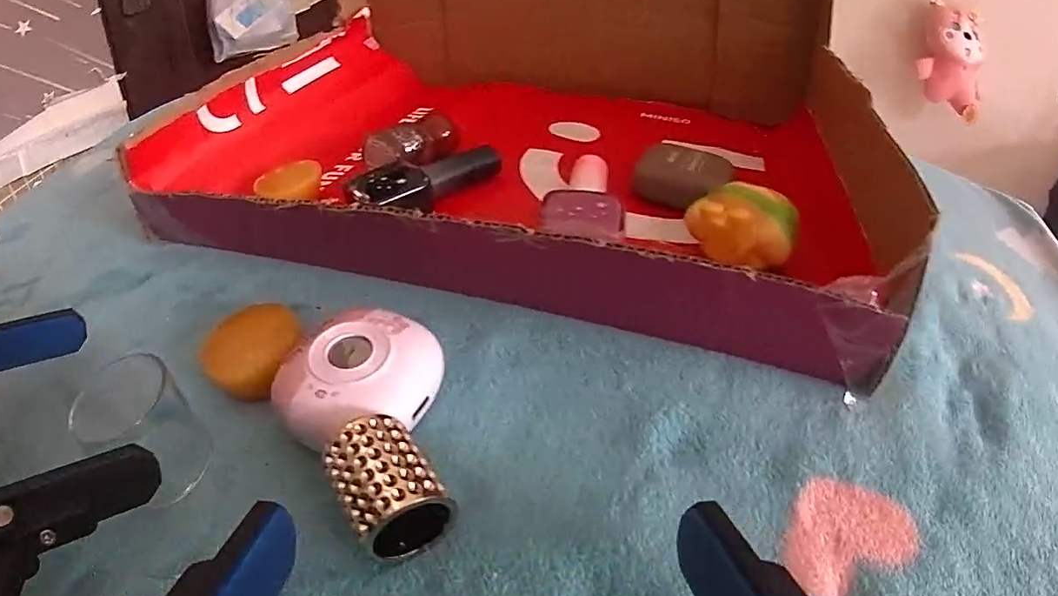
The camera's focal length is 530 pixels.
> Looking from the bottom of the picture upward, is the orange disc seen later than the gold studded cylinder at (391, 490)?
Yes.
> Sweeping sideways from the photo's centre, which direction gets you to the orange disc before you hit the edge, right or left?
Left.
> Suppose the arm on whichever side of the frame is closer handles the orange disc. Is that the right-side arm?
No.
